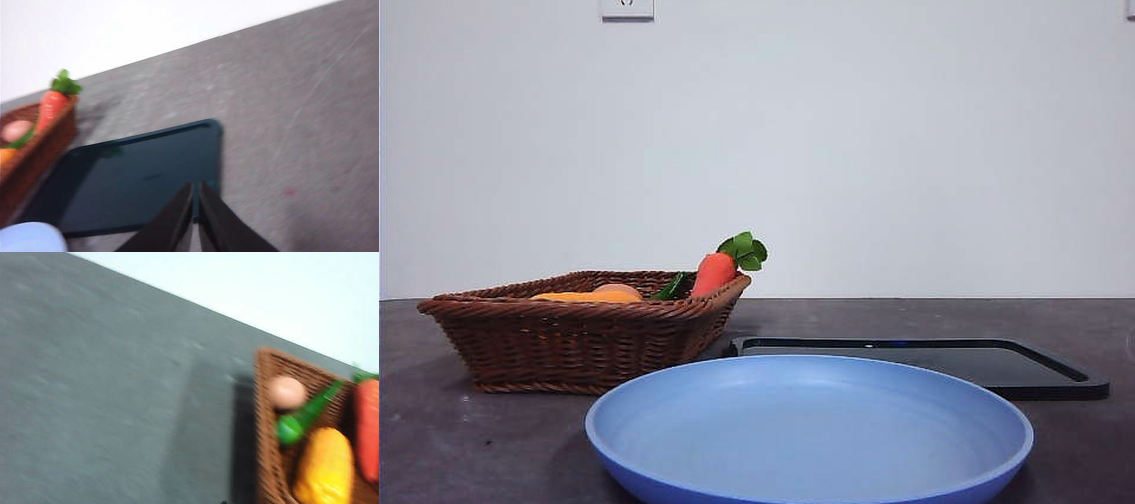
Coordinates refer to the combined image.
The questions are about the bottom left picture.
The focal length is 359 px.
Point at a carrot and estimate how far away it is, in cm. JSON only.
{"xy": [370, 428], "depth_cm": 42.7}
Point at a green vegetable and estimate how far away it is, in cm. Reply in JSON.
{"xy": [305, 415], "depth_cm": 40.7}
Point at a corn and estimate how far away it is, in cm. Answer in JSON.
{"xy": [325, 471], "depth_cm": 29.7}
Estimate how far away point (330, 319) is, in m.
0.763
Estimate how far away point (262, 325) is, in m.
0.764
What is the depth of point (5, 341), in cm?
36.4
